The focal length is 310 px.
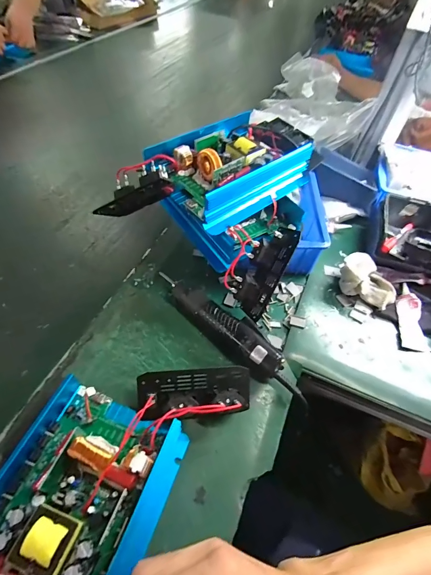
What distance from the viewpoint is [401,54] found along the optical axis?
562 mm

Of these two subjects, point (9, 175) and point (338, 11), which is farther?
point (338, 11)

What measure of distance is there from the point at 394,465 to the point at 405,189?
0.84 m

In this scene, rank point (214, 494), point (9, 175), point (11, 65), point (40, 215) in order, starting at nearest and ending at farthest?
point (214, 494)
point (11, 65)
point (9, 175)
point (40, 215)

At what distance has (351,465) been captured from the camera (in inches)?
41.25

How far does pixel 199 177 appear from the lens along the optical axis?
17.93 inches

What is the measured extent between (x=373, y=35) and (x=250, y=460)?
1.70 metres

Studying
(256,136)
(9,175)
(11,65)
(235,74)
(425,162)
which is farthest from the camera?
(235,74)

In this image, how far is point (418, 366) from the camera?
461mm

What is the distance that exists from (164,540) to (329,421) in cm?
95.2

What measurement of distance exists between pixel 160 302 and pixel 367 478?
884 millimetres

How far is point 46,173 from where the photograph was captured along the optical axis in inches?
51.85

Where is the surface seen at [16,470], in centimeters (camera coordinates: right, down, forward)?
(-20.3, 18.7, 31.8)

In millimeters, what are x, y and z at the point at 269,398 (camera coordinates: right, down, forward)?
(72, 149, 417)

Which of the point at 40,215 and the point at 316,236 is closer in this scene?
the point at 316,236

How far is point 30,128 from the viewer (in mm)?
1205

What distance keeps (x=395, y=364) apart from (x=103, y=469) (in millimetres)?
411

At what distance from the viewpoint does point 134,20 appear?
1.36 meters

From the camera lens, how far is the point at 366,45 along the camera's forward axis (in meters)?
1.30

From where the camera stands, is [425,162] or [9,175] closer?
[425,162]

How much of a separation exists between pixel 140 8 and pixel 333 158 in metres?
1.30

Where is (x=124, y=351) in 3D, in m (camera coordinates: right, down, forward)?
(-0.129, 0.091, 0.441)

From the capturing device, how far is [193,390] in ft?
1.29
